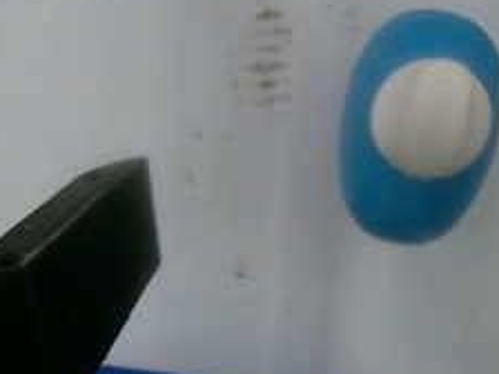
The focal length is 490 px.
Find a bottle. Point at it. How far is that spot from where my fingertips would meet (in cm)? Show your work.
Where the fingertips would meet: pixel (360, 197), depth ≈ 11.4 cm
Bottle: pixel (422, 165), depth ≈ 13.5 cm
Forward = object depth − fingertip depth = 13.5 − 11.4 = 2.1 cm
Right of the fingertips ≈ 1.9 cm
Down from the fingertips ≈ -0.7 cm
Straight-line distance = √(forward² + right² + down²) = √(2.1² + 1.9² + (-0.7)²) = 2.9 cm
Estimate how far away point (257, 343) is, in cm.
35.2
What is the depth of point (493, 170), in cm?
31.4
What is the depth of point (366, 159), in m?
0.15
